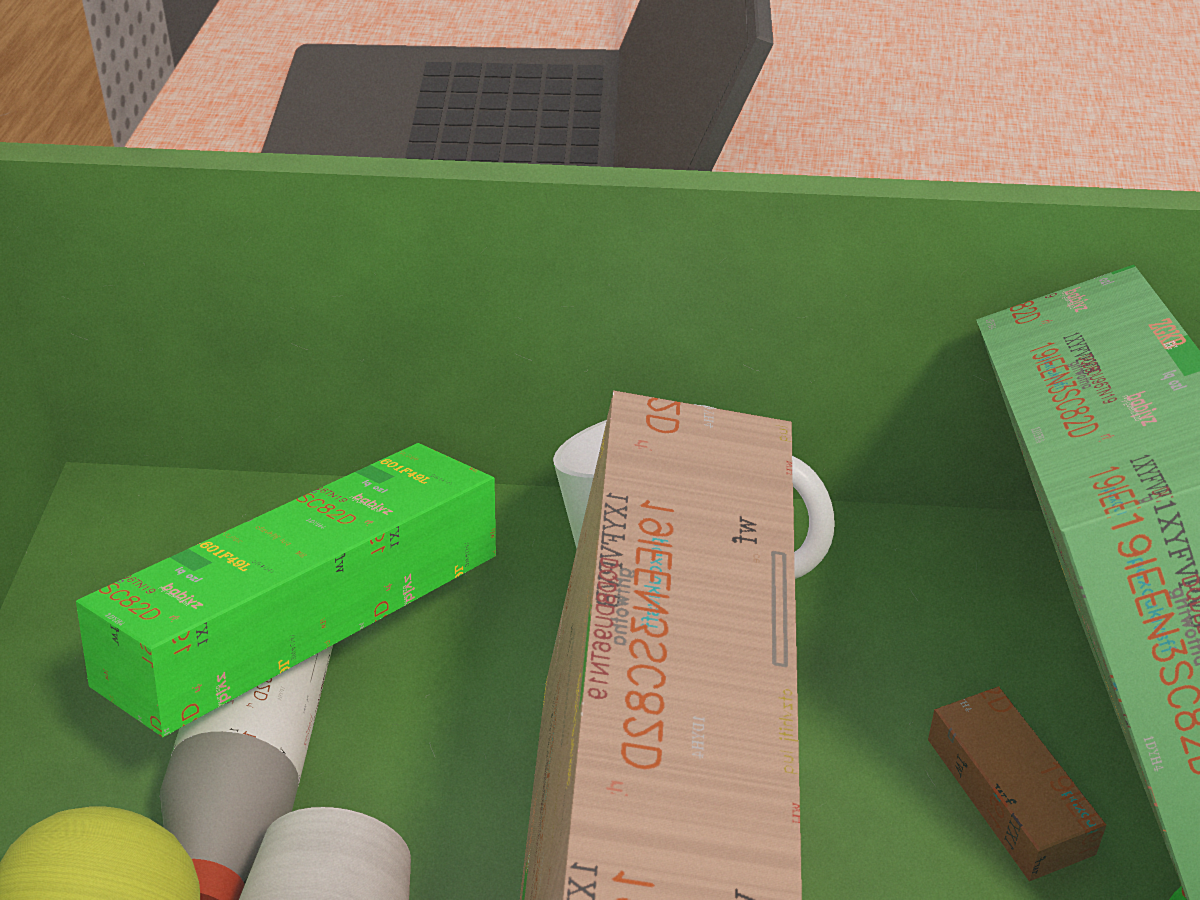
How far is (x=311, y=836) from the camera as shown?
0.569 meters

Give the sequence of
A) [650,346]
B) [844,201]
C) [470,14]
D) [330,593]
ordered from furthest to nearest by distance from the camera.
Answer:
1. [470,14]
2. [650,346]
3. [844,201]
4. [330,593]

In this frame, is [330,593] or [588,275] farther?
[588,275]

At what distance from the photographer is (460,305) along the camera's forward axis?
2.367ft

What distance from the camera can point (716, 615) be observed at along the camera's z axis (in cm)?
51.3

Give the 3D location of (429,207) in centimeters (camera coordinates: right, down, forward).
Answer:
(-6.9, -9.8, 68.9)

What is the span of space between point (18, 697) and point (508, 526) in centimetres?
22.1

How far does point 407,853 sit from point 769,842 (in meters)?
0.178

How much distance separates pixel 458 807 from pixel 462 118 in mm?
489

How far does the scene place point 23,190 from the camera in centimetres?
69.7

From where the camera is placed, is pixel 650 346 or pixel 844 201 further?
pixel 650 346

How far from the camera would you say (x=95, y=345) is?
2.463 ft

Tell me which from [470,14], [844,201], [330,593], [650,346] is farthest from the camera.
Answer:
[470,14]

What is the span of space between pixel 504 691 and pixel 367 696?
0.184ft

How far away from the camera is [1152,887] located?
630mm

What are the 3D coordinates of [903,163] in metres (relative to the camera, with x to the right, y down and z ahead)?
(0.179, -0.169, 0.999)

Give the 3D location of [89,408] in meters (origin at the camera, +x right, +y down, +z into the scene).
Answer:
(-0.234, -0.019, 0.776)

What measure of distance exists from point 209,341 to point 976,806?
1.240ft

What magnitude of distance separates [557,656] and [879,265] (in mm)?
208

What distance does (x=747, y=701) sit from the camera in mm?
491

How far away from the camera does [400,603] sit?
2.178ft

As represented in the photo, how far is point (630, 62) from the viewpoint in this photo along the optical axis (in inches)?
40.01
